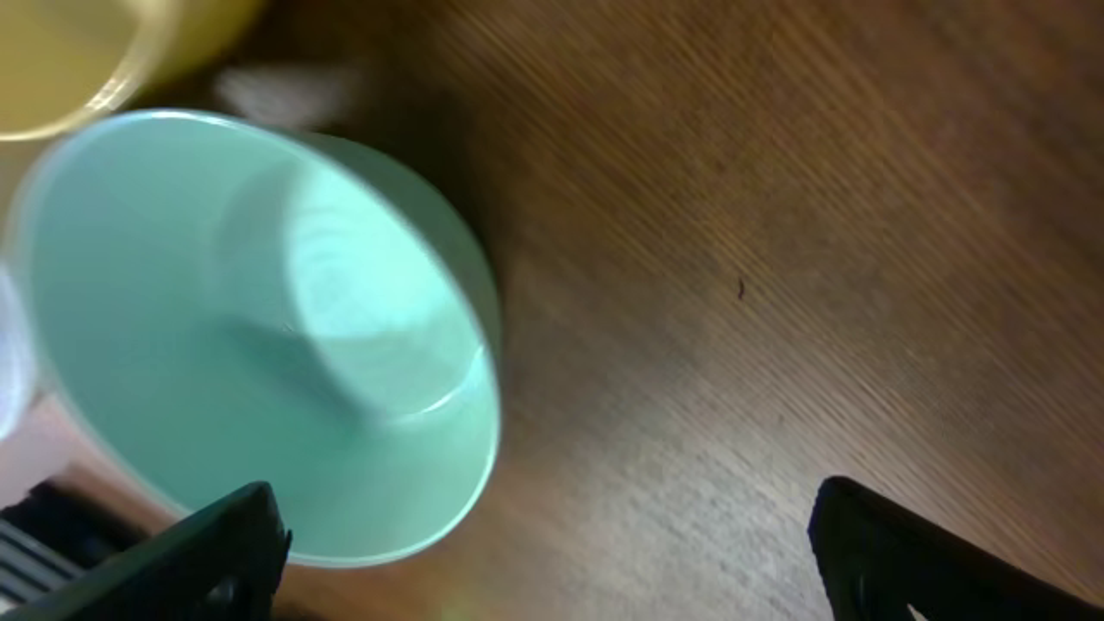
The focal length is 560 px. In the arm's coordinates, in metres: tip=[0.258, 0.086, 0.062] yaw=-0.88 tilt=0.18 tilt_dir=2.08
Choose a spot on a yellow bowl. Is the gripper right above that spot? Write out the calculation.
Yellow bowl: pixel (90, 50)
Going straight down, the gripper lands at: (598, 326)
Offset right in the picture ≈ -0.130 m
Offset up in the picture ≈ 0.072 m
Picture right, in the arm's axes = (cos(yaw), sin(yaw)) = (cos(-0.88), sin(-0.88)) = (0.637, -0.771)
Picture up, in the arm's axes = (-sin(yaw), cos(yaw)) = (0.771, 0.637)
Move = offset right * picture right + offset up * picture up = -0.130 * (0.637, -0.771) + 0.072 * (0.771, 0.637) = (-0.027, 0.146) m
Goal = tip + move = (0.258, 0.086) + (-0.027, 0.146) = (0.231, 0.232) m
Distance to move = sqrt((-0.027)^2 + 0.146^2) = 0.148 m
Lined up (within 0.02 m)? 0.148 >= 0.02, so no
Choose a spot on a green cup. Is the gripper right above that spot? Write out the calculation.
Green cup: pixel (254, 282)
Going straight down, the gripper lands at: (598, 326)
Offset right in the picture ≈ -0.106 m
Offset up in the picture ≈ 0.007 m
Picture right, in the arm's axes = (cos(yaw), sin(yaw)) = (cos(-0.88), sin(-0.88)) = (0.637, -0.771)
Picture up, in the arm's axes = (-sin(yaw), cos(yaw)) = (0.771, 0.637)
Move = offset right * picture right + offset up * picture up = -0.106 * (0.637, -0.771) + 0.007 * (0.771, 0.637) = (-0.062, 0.086) m
Goal = tip + move = (0.258, 0.086) + (-0.062, 0.086) = (0.196, 0.172) m
Distance to move = sqrt((-0.062)^2 + 0.086^2) = 0.106 m
Lined up (within 0.02 m)? 0.106 >= 0.02, so no
